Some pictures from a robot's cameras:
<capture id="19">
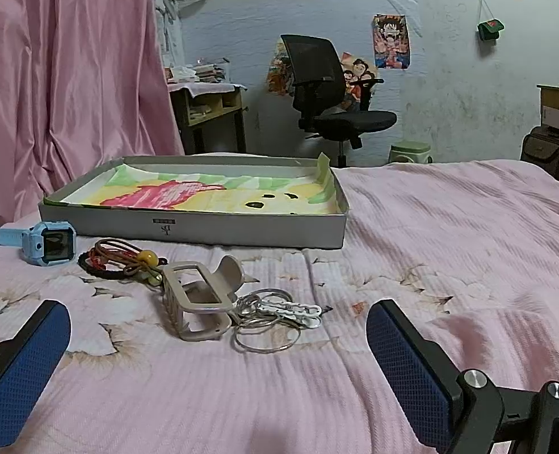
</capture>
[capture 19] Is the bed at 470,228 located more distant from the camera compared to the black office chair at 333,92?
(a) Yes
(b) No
(b)
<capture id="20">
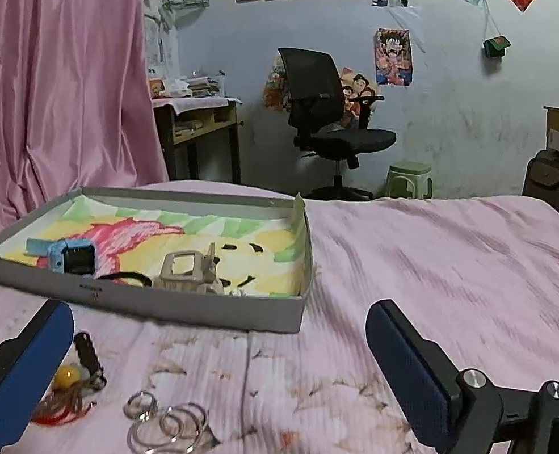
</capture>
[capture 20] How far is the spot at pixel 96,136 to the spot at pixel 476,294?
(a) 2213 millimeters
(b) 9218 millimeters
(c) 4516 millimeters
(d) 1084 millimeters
(d)
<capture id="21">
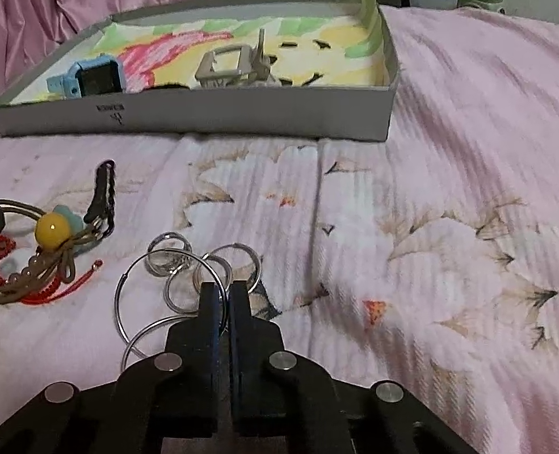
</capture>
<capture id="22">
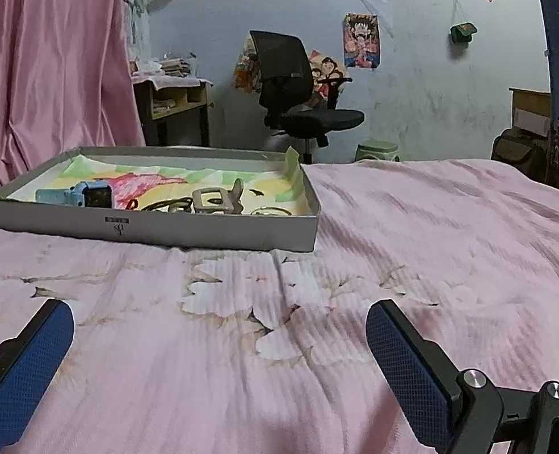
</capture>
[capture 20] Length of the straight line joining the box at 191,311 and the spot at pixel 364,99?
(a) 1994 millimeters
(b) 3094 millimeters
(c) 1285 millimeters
(a)
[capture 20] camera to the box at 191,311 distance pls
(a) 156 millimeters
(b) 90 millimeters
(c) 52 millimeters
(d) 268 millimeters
(d)
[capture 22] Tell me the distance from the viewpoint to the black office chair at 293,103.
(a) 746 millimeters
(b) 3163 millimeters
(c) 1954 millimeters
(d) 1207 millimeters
(c)
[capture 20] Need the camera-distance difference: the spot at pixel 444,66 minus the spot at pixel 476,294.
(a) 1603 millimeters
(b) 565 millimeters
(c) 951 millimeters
(a)
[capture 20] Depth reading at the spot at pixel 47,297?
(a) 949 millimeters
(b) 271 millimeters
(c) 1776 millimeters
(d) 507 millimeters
(b)
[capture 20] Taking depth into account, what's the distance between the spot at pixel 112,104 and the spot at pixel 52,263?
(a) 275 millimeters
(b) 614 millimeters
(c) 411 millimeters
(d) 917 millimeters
(d)
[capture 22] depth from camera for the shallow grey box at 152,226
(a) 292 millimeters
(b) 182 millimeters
(a)
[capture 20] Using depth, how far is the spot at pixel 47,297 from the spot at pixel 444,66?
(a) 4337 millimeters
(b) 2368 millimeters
(b)
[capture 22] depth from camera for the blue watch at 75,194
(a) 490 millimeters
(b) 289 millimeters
(b)
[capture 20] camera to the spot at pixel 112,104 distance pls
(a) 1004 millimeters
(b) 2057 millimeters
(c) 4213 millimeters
(a)
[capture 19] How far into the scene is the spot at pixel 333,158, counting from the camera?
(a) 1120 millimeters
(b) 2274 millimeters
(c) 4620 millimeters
(b)
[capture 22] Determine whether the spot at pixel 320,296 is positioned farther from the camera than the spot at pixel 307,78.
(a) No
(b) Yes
(a)
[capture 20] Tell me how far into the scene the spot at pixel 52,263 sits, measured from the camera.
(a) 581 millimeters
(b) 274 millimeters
(b)
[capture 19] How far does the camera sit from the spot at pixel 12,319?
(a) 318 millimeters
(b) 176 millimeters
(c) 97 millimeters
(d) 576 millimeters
(b)
